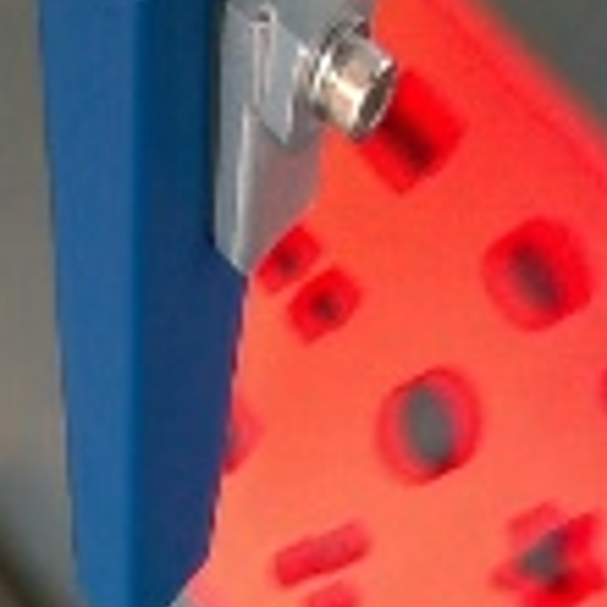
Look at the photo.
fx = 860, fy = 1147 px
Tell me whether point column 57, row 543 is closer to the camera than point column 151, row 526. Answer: nope
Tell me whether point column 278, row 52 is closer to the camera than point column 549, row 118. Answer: yep
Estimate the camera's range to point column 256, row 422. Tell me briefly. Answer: Close to 400 mm.
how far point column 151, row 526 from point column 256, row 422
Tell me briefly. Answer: Just about 221 mm.
